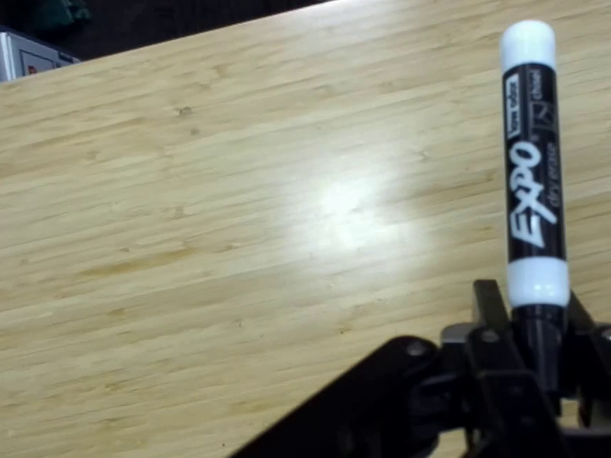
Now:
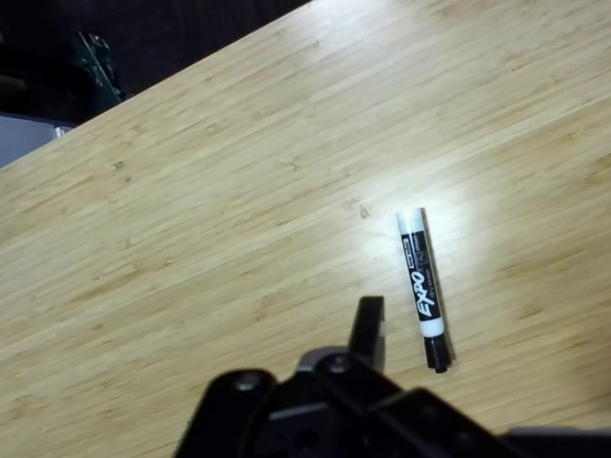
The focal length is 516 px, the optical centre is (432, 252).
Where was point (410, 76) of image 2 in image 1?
[585, 79]
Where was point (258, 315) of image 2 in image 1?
[343, 327]
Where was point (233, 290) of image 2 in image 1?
[315, 292]
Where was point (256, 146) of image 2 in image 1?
[379, 123]
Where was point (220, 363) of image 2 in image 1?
[282, 378]
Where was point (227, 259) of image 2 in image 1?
[314, 254]
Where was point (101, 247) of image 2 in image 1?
[140, 211]
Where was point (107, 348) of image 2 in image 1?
[125, 341]
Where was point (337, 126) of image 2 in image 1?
[486, 119]
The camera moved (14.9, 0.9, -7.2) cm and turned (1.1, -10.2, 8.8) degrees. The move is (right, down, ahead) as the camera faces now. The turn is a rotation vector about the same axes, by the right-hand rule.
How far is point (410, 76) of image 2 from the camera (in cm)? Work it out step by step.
Match in image 1: (585, 79)
Lens distortion: small
Corrected for the turn = (585, 79) rotated by (-1.1, 10.2, -8.8) degrees = (659, 49)
Parallax in x = 659 − 410 = 249 px
Pixels from centre = 659 − 432 = 227 px
Depth = (focal length × move right − pixels from centre × move ahead) / parallax = (516 × 14.9 − 227 × (-7.2)) / 249 = (7688.4 − (-1634.4)) / 249 = 9322.8 / 249 = 37.4 cm
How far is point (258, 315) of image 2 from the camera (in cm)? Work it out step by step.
Match in image 1: (343, 327)
Lens distortion: small
Corrected for the turn = (343, 327) rotated by (-1.1, 10.2, -8.8) degrees = (448, 342)
Parallax in x = 448 − 258 = 190 px
Pixels from centre = 448 − 432 = 16 px
Depth = (focal length × move right − pixels from centre × move ahead) / parallax = (516 × 14.9 − 16 × (-7.2)) / 190 = (7688.4 − (-115.2)) / 190 = 7803.6 / 190 = 41.1 cm
